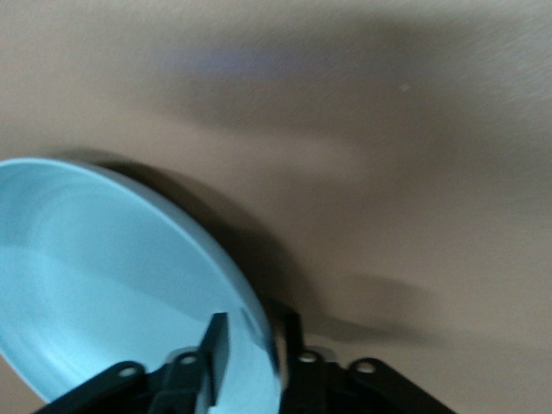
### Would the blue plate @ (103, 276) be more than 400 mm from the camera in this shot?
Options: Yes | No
No

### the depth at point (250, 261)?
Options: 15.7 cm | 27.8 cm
15.7 cm

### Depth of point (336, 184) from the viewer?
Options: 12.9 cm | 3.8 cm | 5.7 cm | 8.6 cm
12.9 cm

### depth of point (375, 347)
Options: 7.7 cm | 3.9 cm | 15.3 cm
15.3 cm

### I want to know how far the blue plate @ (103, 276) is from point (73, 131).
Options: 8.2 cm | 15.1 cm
8.2 cm

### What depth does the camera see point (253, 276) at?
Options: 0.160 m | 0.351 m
0.160 m

